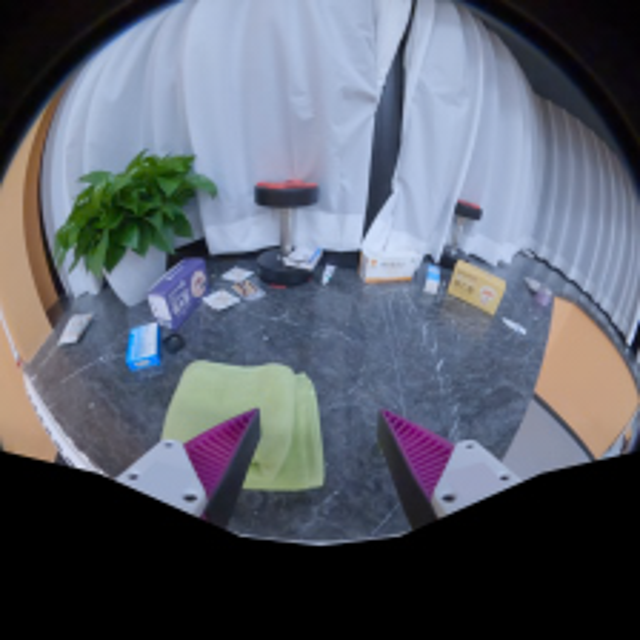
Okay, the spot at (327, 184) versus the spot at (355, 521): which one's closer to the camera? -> spot at (355, 521)
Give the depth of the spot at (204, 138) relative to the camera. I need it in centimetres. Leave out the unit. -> 43.5
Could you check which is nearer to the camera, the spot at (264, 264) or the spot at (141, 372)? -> spot at (141, 372)
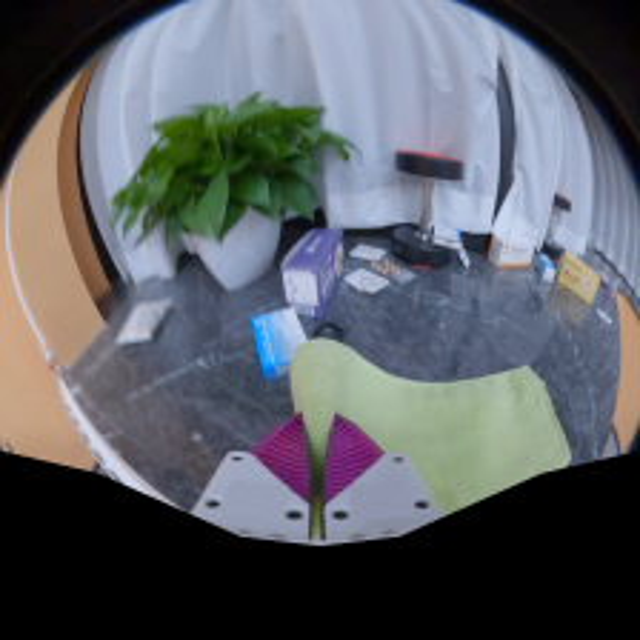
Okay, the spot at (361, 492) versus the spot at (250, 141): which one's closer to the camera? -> spot at (361, 492)
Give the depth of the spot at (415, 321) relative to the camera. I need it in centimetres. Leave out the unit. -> 40.7
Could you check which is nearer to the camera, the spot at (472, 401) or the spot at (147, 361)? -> spot at (472, 401)
